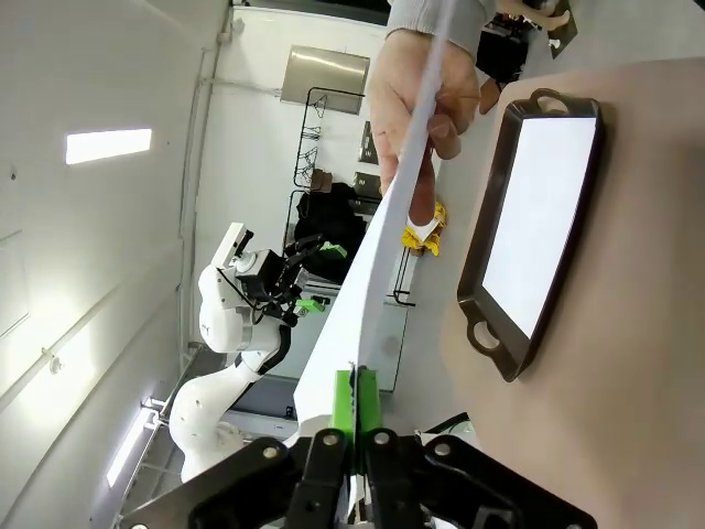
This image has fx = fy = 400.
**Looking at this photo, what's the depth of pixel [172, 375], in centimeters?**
That's 423.7 centimeters.

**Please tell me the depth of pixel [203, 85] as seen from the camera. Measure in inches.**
137.0 inches, roughly.

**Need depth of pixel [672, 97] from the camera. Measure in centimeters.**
It's 27.3 centimeters away.

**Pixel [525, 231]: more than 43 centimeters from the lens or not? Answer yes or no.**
Yes.

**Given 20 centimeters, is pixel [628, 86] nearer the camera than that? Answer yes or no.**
No.

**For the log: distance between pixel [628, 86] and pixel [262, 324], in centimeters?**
Around 68.3 centimeters.

